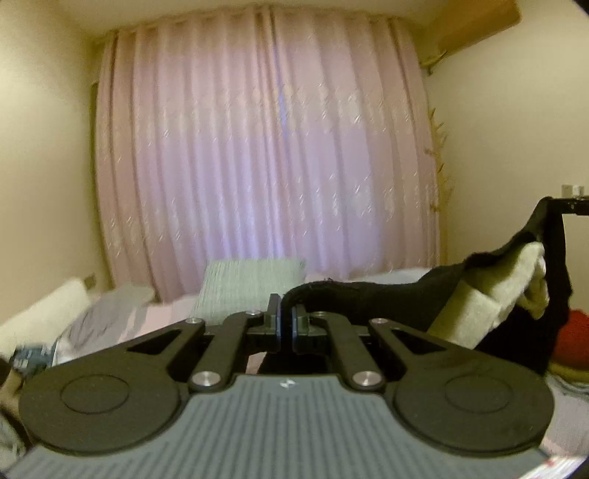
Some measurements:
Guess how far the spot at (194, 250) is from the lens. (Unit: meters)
1.966 meters

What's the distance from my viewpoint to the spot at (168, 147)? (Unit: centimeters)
181.8 centimeters

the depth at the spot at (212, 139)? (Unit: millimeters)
1891 millimeters

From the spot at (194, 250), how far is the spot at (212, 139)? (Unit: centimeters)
83.8 centimeters

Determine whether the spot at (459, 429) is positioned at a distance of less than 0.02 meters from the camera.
no

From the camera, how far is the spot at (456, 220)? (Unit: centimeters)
214.2 centimeters

